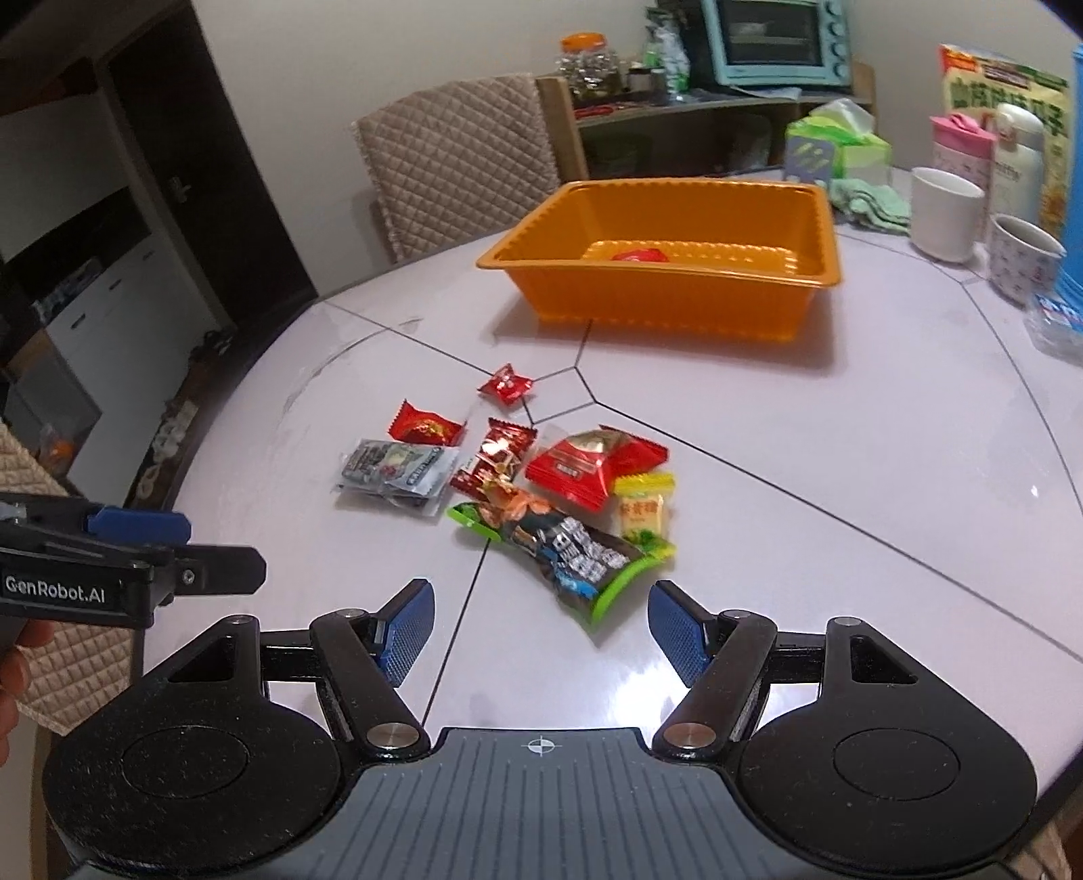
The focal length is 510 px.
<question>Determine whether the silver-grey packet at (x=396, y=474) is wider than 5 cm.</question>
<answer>no</answer>
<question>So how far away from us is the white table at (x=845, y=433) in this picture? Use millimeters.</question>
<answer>That's 272 mm.</answer>
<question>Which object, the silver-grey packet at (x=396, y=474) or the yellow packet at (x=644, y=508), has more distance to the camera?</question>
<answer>The more distant is the silver-grey packet.</answer>
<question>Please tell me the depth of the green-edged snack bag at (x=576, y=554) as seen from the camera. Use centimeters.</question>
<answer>23.6 cm or so.</answer>
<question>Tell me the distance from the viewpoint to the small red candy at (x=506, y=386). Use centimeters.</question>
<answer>34.8 cm, roughly.</answer>
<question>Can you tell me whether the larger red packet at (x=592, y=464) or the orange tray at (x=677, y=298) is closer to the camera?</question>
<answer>It looks like the larger red packet is nearer.</answer>
